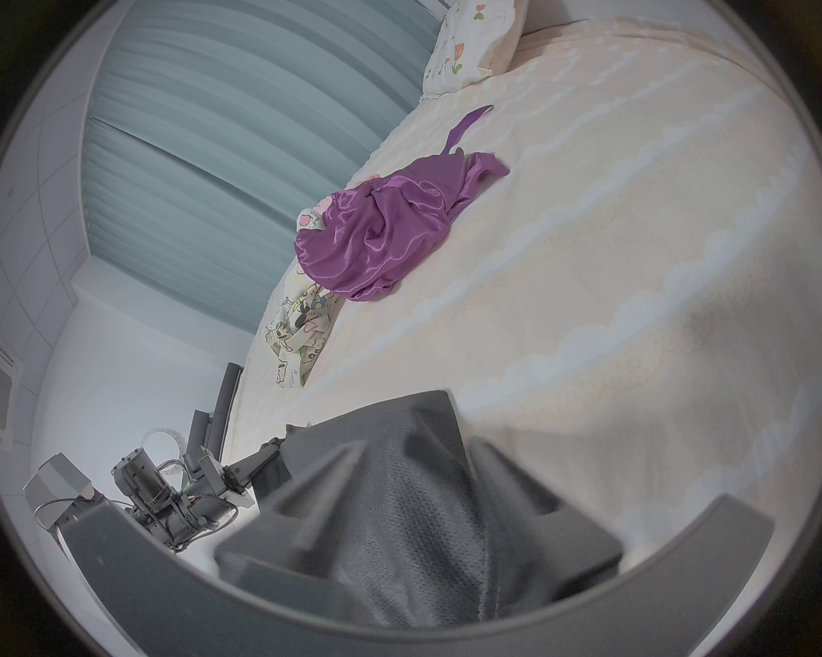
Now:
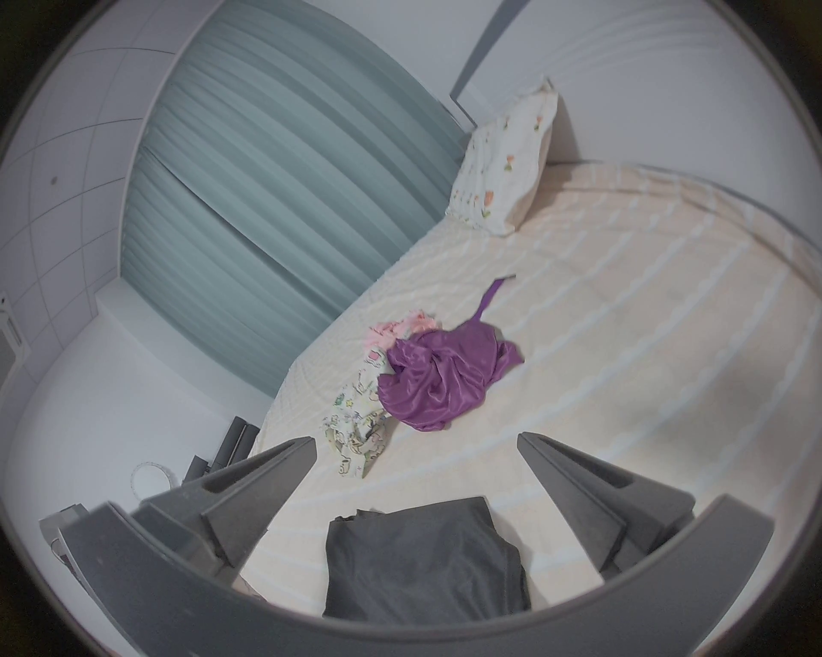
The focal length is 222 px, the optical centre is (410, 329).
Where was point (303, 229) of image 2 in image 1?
[262, 147]
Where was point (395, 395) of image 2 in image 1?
[315, 249]
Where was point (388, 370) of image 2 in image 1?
[317, 226]
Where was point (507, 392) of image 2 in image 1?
[484, 212]
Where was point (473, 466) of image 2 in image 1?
[429, 335]
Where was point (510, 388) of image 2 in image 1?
[489, 206]
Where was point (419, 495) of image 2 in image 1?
[353, 397]
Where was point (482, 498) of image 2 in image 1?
[443, 392]
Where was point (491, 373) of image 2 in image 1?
[457, 191]
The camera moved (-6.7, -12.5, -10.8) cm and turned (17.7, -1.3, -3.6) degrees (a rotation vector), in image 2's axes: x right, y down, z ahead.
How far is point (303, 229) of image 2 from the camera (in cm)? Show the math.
Match in image 1: (262, 147)
Lens distortion: too large to triangulate
Depth by eye ≈ 139.3 cm
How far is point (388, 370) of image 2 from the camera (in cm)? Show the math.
Match in image 1: (317, 226)
Lens distortion: too large to triangulate
Depth by eye ≈ 41.0 cm
